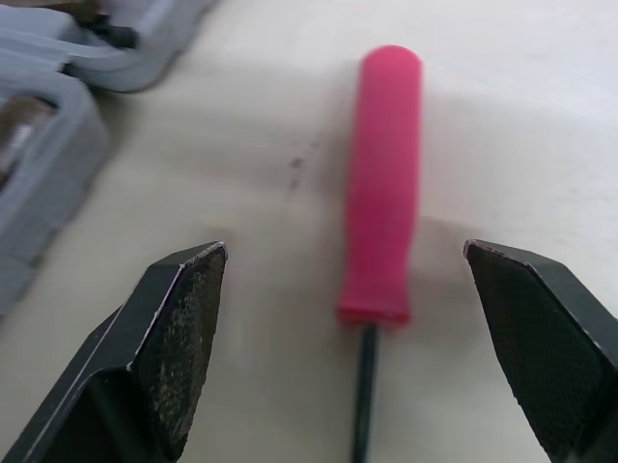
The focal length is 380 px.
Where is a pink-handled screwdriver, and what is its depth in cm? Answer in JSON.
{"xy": [385, 183], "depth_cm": 10.1}
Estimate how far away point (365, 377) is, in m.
0.090
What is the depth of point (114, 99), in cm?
13.5
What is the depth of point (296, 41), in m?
0.148
